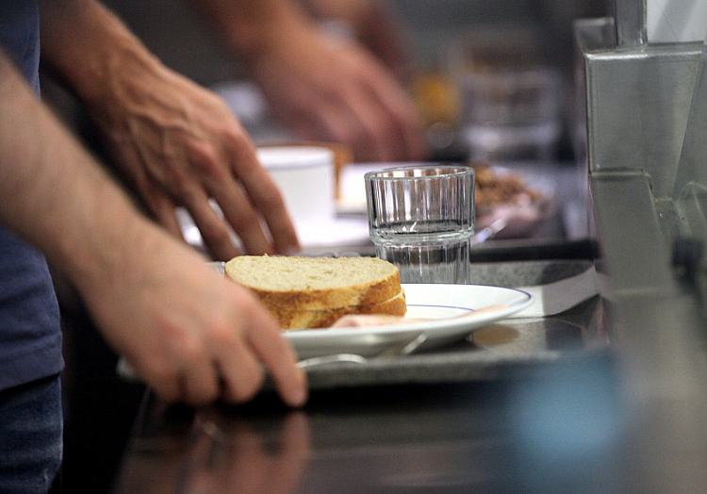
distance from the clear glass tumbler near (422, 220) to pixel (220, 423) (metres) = 0.31
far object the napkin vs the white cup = white cup
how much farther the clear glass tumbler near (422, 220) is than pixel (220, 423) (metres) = 0.25
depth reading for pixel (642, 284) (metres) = 1.15
